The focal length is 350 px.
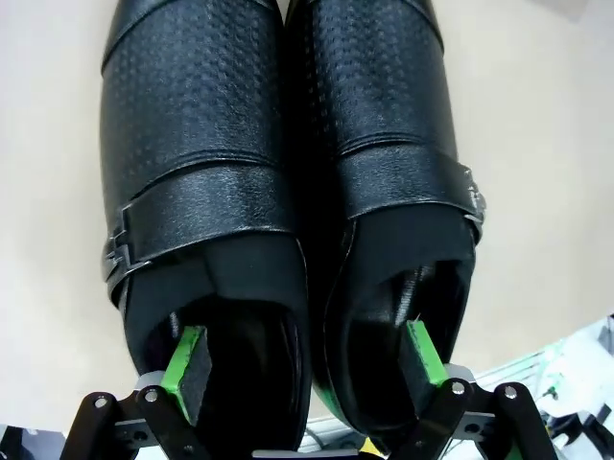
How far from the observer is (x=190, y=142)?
4.17 inches

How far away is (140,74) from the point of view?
0.11m

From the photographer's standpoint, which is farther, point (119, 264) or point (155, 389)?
point (119, 264)

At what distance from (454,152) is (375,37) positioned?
0.201 ft

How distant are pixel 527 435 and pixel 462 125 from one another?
0.621 ft

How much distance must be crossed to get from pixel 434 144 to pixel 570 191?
0.22 meters

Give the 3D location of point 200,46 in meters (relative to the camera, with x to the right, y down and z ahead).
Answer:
(-0.040, -0.070, 0.112)

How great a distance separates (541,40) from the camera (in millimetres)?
196

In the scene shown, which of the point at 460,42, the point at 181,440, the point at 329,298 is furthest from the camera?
the point at 460,42

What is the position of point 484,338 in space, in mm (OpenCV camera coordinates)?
(161, 94, 277)

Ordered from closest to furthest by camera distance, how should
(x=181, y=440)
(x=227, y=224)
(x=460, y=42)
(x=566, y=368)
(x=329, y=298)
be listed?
(x=181, y=440) → (x=227, y=224) → (x=329, y=298) → (x=460, y=42) → (x=566, y=368)

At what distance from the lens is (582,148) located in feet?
0.78

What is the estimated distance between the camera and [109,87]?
0.395ft

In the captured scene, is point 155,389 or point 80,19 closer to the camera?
point 155,389

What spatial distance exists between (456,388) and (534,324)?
28.1cm

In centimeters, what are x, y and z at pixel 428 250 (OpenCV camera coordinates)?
(4.2, 0.5, 11.4)

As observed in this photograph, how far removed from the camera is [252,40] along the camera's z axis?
0.390ft

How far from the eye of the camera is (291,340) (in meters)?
0.12

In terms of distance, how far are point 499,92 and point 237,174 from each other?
0.657 ft

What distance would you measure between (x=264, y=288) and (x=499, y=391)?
7.9 cm

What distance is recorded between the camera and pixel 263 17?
0.401 feet

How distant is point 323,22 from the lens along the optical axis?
125mm

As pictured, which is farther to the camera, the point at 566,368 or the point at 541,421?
the point at 566,368
